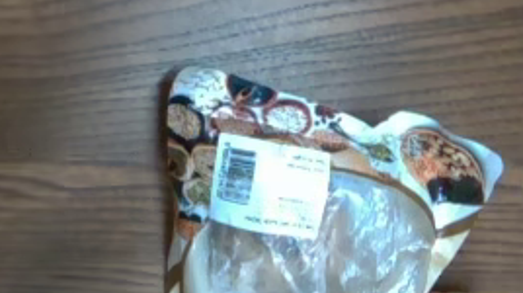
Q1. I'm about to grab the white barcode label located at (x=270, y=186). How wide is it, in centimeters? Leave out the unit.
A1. 4.9

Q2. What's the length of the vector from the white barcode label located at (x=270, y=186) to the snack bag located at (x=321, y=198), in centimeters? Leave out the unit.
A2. 2.2

